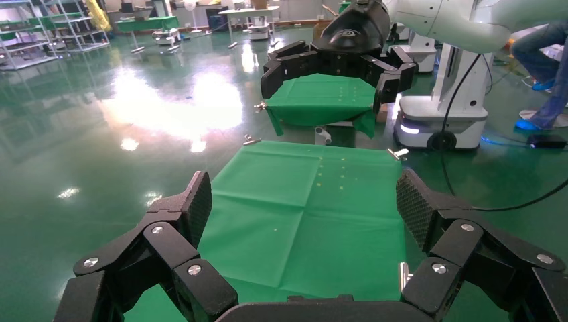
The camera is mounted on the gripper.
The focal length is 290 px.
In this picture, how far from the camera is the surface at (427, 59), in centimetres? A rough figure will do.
314
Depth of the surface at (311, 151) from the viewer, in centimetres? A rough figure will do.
101
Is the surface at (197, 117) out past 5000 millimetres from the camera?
No
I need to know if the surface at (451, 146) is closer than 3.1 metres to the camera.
Yes
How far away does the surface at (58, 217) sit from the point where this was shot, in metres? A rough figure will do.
1.65
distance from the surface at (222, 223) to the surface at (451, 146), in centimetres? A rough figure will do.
163
